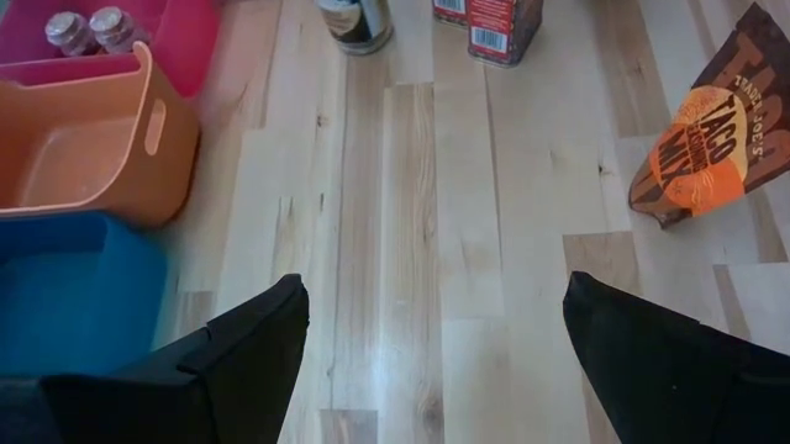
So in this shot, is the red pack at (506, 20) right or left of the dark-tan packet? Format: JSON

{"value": "left"}

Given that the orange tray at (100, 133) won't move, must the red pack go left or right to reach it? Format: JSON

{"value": "left"}

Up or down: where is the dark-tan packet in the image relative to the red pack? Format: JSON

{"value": "down"}

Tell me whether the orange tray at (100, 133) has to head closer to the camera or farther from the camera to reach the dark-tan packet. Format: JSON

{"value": "closer"}

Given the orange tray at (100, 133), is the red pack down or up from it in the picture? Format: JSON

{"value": "up"}

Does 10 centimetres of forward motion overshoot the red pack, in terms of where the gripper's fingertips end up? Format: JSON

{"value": false}

